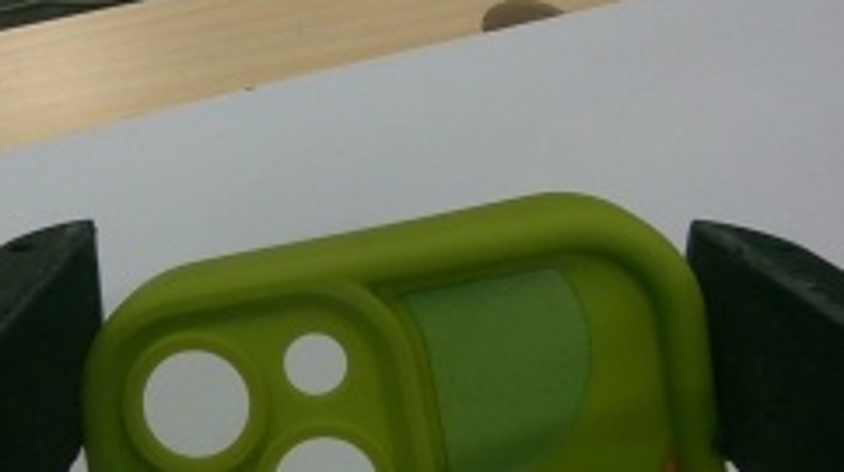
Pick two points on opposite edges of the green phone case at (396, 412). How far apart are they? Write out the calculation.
True span ~ 7.0 cm
Endpoints: (85, 412), (712, 412)
Apparent span = 712 - 85 = 627 px
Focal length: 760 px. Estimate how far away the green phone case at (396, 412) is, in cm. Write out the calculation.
Distance = focal length * true span / apparent span = 760 * 7.0 / 627 = 8.5 cm
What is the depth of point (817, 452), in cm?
7.3
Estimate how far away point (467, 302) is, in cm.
8.6
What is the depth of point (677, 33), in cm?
34.8
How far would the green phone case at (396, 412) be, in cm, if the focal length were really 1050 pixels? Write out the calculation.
Distance = focal length * true span / apparent span = 1050 * 7.0 / 627 = 11.7 cm
